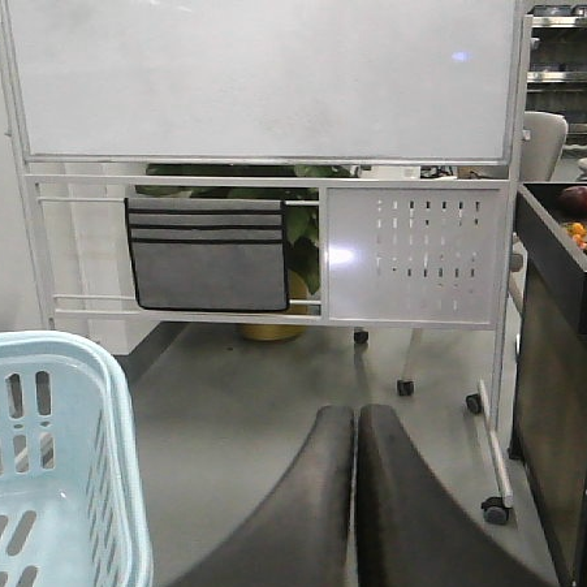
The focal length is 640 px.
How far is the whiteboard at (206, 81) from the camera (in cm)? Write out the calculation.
Real size ≈ 111.7 cm
Opposite edges: (13, 81), (516, 81)
Size in the image = 516 - 13 = 503 px
Depth = focal length · real size / size in the image = 640 · 111.7 / 503 = 142.1 cm
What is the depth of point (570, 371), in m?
1.196
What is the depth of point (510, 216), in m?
1.497
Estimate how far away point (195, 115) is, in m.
1.511
